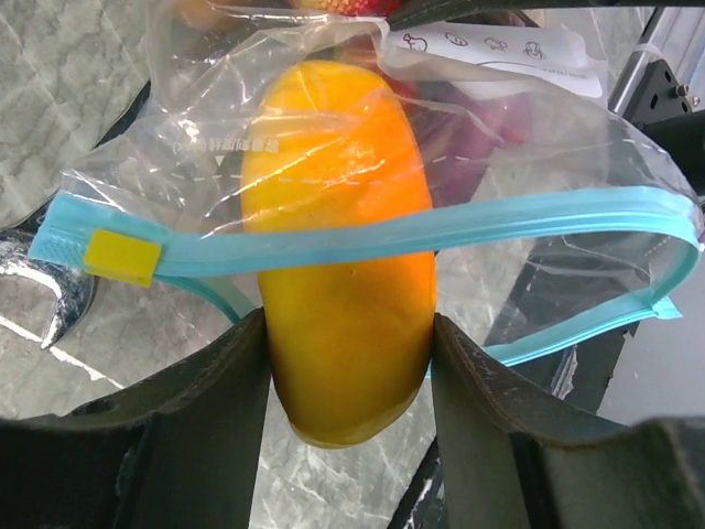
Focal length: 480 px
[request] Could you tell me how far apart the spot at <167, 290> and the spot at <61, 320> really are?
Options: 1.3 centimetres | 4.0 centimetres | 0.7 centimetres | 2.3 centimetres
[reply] 4.0 centimetres
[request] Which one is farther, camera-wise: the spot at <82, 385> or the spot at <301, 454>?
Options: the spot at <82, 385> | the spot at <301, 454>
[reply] the spot at <301, 454>
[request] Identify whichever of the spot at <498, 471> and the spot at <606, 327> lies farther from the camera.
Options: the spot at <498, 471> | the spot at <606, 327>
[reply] the spot at <606, 327>
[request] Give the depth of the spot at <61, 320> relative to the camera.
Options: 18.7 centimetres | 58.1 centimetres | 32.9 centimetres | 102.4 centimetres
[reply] 18.7 centimetres
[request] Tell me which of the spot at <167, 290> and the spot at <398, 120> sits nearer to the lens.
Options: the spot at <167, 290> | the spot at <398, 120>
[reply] the spot at <398, 120>
